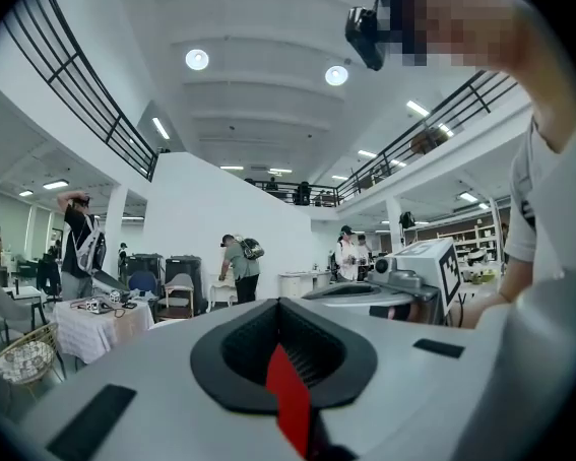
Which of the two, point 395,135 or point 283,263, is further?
point 395,135

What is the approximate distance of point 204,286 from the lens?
8.235ft

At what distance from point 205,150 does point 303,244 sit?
195.07 inches

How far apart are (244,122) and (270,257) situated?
403.0 cm

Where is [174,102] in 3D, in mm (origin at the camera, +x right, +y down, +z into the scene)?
(-2766, -3200, 2514)

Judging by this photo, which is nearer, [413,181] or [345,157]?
[413,181]

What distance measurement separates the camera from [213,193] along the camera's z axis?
2.871 meters

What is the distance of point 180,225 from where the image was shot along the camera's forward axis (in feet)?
8.488

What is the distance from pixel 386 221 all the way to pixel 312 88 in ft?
17.693

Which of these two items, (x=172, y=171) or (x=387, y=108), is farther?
(x=387, y=108)

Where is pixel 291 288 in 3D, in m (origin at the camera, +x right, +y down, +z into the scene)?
(0.062, 1.069, 2.700)

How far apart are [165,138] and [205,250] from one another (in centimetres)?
369.7

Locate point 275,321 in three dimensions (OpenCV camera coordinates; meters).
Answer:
(-0.008, 0.063, 0.096)

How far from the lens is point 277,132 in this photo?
4.395 m

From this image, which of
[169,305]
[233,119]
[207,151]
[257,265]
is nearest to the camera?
[169,305]

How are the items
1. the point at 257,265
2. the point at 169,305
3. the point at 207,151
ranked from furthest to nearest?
the point at 207,151, the point at 257,265, the point at 169,305

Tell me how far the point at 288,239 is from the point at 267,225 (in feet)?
1.655

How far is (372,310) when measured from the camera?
0.105 m

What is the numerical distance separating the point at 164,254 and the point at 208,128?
13.188 ft

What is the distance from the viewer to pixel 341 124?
3981 millimetres

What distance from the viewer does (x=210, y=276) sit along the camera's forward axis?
258.6 cm

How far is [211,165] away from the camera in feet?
9.701

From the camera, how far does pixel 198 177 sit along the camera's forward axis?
9.298ft
